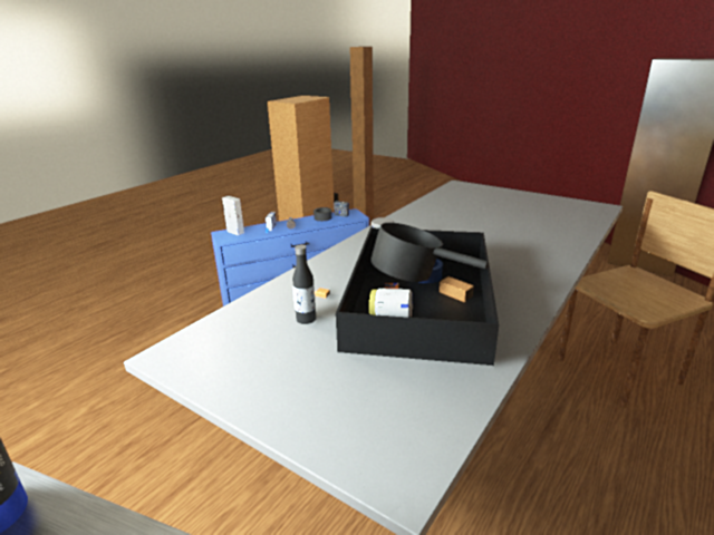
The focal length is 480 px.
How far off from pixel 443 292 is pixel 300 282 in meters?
0.47

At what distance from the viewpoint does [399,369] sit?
120.6cm

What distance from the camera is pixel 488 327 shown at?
1.17 metres

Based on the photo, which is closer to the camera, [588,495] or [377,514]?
[377,514]

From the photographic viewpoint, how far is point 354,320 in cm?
122.2

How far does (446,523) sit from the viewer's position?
170.3 cm

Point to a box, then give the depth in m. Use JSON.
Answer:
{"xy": [456, 289], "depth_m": 1.494}

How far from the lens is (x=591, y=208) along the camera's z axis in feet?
7.32

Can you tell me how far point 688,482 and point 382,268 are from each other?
1478 millimetres

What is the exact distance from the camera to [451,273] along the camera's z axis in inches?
65.58

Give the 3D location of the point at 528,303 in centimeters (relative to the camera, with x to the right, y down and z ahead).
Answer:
(52.2, 11.1, 147.9)

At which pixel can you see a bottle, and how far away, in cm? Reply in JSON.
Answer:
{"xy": [304, 289], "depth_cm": 135.1}

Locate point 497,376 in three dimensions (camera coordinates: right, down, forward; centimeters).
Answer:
(33.9, 26.3, 117.4)

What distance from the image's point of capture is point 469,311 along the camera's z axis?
4.724 feet

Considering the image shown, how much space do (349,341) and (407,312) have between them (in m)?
0.17

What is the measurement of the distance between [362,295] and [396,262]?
0.581 ft

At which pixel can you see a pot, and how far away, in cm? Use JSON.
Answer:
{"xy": [412, 255], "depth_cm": 142.3}

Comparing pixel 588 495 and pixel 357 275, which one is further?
pixel 588 495

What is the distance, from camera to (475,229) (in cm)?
204.0

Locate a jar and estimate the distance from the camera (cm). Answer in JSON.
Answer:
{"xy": [391, 302], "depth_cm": 123.9}

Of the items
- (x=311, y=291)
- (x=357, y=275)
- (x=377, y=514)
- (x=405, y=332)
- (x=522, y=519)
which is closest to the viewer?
(x=377, y=514)
